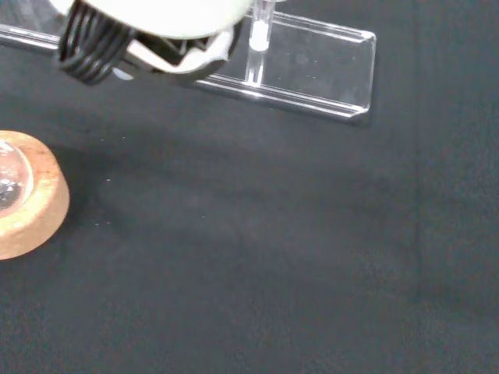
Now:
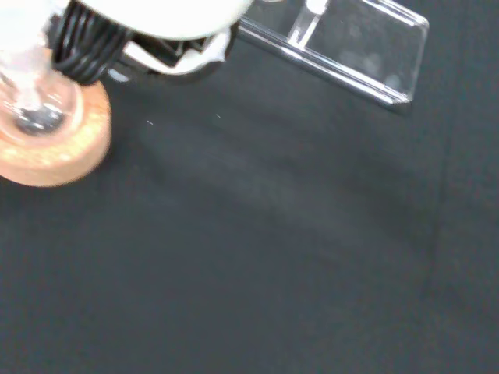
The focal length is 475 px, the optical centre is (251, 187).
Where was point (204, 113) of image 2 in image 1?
[161, 161]
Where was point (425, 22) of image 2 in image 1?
[372, 36]
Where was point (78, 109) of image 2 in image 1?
[29, 178]
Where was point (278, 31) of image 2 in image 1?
[226, 74]
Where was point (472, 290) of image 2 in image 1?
[472, 286]
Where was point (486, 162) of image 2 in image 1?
[461, 155]
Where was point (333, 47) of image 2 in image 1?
[282, 78]
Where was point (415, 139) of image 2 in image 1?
[382, 146]
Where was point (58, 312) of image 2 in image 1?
out of view
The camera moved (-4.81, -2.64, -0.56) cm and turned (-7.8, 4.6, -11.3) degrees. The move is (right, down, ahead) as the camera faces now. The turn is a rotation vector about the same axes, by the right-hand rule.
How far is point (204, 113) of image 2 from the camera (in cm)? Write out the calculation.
Match in image 1: (161, 161)
Lens distortion: small
Without the rotation = (161, 161) rotated by (7.8, -4.6, 11.3) degrees = (132, 73)
Parallax in x = 132 - 204 = -72 px
Pixels from centre = 132 - 251 = -119 px
Depth = (focal length * move right - pixels from centre * move ahead) / parallax = (475 * (-4.81) - (-119) * (-0.56)) / (-72) = (-2284.75 - 66.64) / (-72) = -2351.39 / (-72) = 32.7 cm
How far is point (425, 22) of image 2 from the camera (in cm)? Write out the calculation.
Match in image 1: (372, 36)
Lens distortion: small
Without the rotation = (372, 36) rotated by (7.8, -4.6, 11.3) degrees = (372, -10)
Parallax in x = 372 - 425 = -53 px
Pixels from centre = 372 - 251 = 121 px
Depth = (focal length * move right - pixels from centre * move ahead) / parallax = (475 * (-4.81) - 121 * (-0.56)) / (-53) = (-2284.75 - (-67.76)) / (-53) = -2216.99 / (-53) = 41.8 cm
